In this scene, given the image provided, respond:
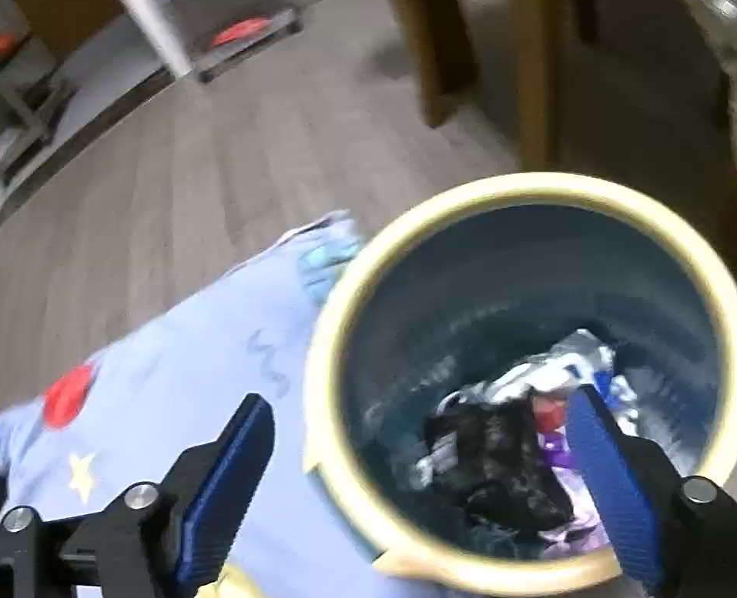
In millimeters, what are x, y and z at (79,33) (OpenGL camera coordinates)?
(-2047, 1751, -2427)

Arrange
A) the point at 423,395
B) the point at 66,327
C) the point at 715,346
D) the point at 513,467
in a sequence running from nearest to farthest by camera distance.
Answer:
the point at 715,346 → the point at 513,467 → the point at 423,395 → the point at 66,327

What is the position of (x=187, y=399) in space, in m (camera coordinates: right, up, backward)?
(-0.145, -0.080, -0.352)

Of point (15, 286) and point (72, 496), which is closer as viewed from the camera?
point (72, 496)

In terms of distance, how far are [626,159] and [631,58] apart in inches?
11.43

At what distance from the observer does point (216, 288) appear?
39.8 cm

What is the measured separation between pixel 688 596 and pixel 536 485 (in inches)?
12.19

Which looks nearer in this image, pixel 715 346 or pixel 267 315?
pixel 715 346

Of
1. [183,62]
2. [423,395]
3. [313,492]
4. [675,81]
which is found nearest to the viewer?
[313,492]

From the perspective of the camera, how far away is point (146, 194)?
1.03m

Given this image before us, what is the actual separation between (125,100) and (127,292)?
3.445 feet

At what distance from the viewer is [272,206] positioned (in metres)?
0.82

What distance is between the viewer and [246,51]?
4.039 feet

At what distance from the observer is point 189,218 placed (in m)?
0.90

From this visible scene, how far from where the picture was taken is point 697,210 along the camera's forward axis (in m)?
0.52

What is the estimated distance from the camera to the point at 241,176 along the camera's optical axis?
2.965 feet

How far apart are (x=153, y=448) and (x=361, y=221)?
0.48m

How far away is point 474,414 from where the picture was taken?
1.121 feet

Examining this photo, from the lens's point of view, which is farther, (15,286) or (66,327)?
(15,286)

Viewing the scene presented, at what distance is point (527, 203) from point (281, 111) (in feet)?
2.69

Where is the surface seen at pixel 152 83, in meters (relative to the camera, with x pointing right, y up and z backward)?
(-0.803, 0.759, -1.465)

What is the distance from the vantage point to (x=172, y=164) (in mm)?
1053

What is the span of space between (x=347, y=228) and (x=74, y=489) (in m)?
0.37
